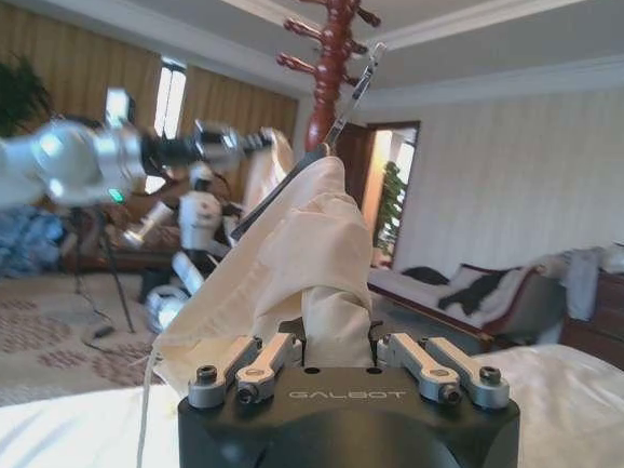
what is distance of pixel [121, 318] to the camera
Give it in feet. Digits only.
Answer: 9.4
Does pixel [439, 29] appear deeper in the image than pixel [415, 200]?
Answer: Nope.
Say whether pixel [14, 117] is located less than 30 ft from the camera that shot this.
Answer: Yep.
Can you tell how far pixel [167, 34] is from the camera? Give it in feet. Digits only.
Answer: 14.0
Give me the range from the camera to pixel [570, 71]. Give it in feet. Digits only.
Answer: 11.8
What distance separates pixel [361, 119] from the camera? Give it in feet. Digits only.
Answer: 19.2
